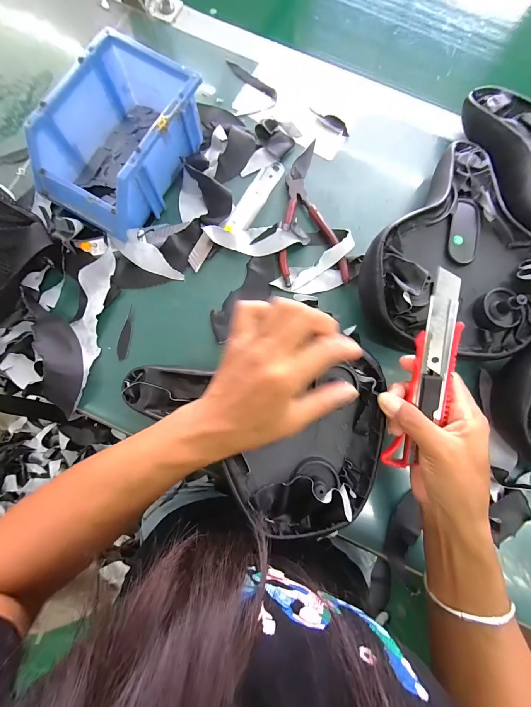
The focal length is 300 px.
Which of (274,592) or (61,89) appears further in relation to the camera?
(61,89)

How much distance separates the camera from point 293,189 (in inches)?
14.27

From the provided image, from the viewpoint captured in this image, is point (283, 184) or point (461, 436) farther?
point (283, 184)

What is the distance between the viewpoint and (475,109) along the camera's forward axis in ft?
1.177

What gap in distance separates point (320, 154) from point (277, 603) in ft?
1.485

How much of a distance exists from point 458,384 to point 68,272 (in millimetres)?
407

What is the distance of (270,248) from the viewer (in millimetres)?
344

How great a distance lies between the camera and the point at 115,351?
33.3cm

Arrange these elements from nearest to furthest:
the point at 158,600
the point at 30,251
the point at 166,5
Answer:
the point at 158,600, the point at 30,251, the point at 166,5

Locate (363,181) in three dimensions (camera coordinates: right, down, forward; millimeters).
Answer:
(124, -216, 378)

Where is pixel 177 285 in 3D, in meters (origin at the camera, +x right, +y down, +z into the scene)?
(-0.102, -0.079, 0.347)

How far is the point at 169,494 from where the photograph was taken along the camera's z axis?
0.449 metres

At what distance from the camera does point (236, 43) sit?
1.357 ft

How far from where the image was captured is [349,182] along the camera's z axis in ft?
1.236

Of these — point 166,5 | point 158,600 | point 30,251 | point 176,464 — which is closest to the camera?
point 158,600

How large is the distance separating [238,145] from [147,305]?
223 millimetres

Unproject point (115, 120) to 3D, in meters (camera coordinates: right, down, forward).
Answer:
(-0.186, -0.288, 0.370)

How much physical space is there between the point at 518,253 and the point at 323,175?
23.2cm

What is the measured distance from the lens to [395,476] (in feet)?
1.060

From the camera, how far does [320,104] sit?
1.274ft

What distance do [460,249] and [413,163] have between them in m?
0.151

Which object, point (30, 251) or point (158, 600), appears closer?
point (158, 600)

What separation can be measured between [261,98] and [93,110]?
0.675ft
